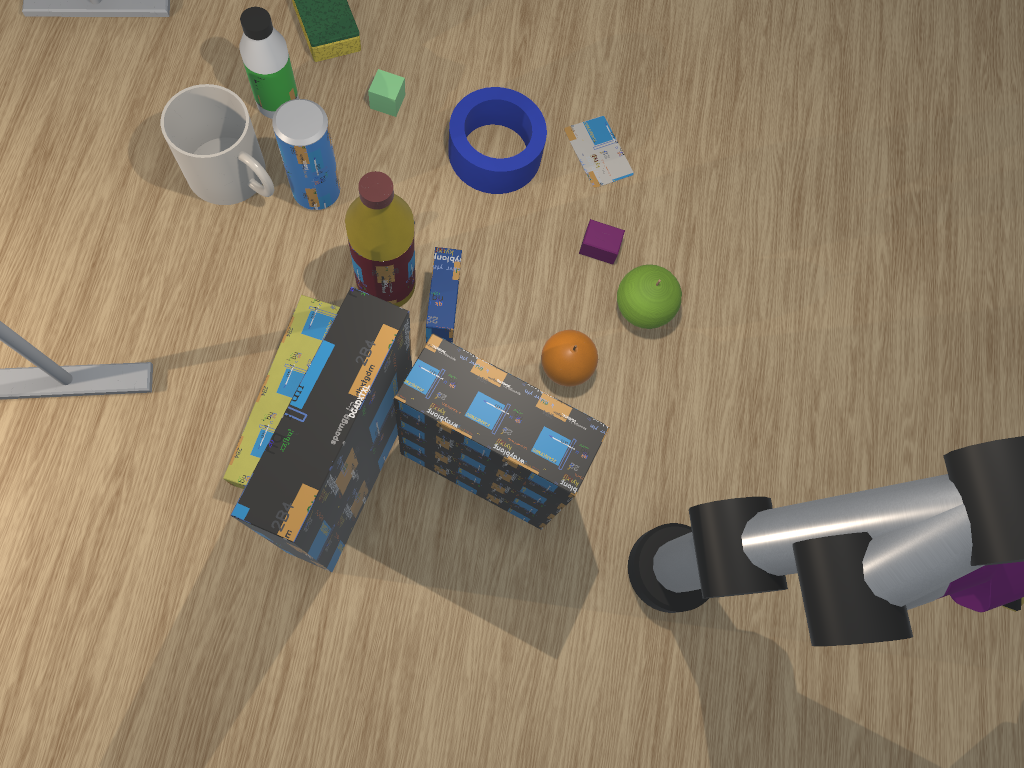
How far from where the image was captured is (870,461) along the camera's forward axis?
2.972 feet

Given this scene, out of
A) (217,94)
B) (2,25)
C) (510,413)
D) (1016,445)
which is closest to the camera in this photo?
(1016,445)

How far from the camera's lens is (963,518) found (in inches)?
20.33

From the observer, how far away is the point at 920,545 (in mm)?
531

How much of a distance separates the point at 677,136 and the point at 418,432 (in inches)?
20.54

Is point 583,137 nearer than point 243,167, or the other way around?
point 243,167

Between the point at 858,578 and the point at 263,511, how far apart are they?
406 millimetres

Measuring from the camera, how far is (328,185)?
2.921 ft

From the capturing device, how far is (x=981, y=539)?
0.505m

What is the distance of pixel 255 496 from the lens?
584 millimetres

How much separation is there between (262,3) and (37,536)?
25.80 inches

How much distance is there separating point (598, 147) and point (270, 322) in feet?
1.413

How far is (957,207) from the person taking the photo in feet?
3.330

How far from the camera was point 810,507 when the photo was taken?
60.3 cm

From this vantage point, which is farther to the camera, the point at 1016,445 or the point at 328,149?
the point at 328,149

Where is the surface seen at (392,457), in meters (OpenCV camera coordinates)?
(-0.122, 0.075, 0.855)

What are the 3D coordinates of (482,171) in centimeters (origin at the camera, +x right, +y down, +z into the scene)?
(-3.2, -23.3, 91.7)
